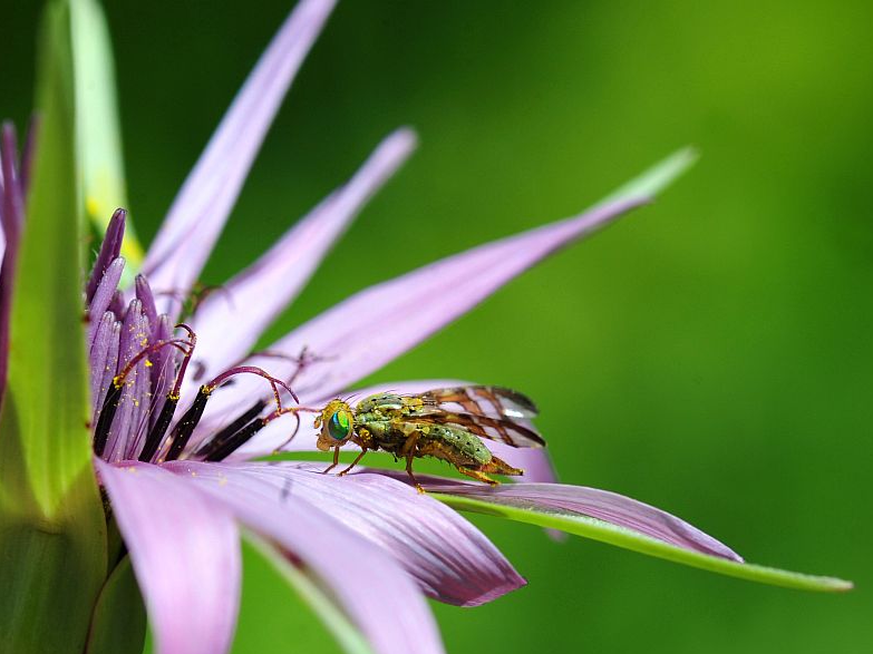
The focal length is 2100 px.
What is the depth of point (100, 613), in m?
0.053
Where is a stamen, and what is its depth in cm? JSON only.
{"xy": [203, 400], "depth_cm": 6.1}
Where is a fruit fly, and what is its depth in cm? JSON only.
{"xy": [434, 428], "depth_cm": 5.9}
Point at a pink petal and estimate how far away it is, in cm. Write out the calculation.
Location: (407, 311)
Endpoints: (210, 408), (644, 201)
Size in pixels = sqrt((644 - 210)^2 + (408 - 201)^2) = 481 px
Physical size: about 1.5 cm
Depth = focal length * physical size / size in pixels = 2100 * 1.5 / 481 = 6.5 cm
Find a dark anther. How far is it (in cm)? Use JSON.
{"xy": [168, 404], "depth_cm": 6.0}
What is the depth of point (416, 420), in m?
0.060
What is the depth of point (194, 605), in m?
0.045
